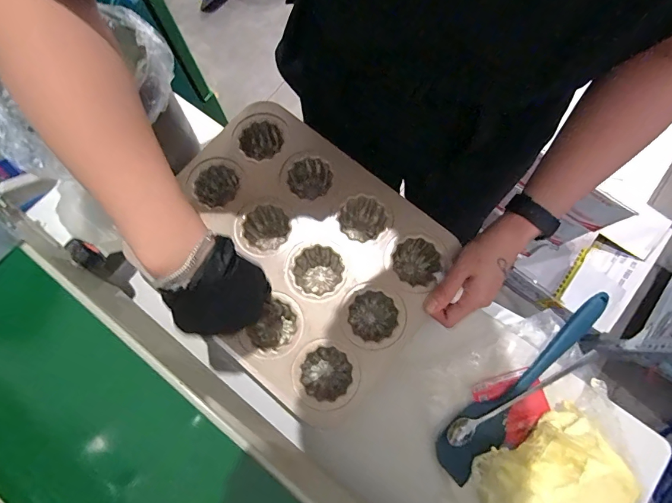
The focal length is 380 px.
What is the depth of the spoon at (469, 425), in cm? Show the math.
Opposite edges: (446, 437), (596, 359)
True span across the view ~ 18.8 cm
Span in the image = sqrt((596 - 446)**2 + (437 - 359)**2) = 169 px
Depth = focal length * true span / span in the image = 380 * 18.8 / 169 = 42.3 cm
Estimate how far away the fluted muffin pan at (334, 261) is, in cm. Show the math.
Opposite edges: (178, 175), (402, 346)
True span across the view ~ 33.4 cm
Span in the image = sqrt((402 - 178)**2 + (346 - 175)**2) = 282 px
Depth = focal length * true span / span in the image = 380 * 33.4 / 282 = 45.0 cm
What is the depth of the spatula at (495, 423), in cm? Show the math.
Opposite edges: (606, 293), (443, 468)
True span across the view ~ 26.7 cm
Span in the image = sqrt((606 - 443)**2 + (468 - 293)**2) = 239 px
Depth = focal length * true span / span in the image = 380 * 26.7 / 239 = 42.5 cm
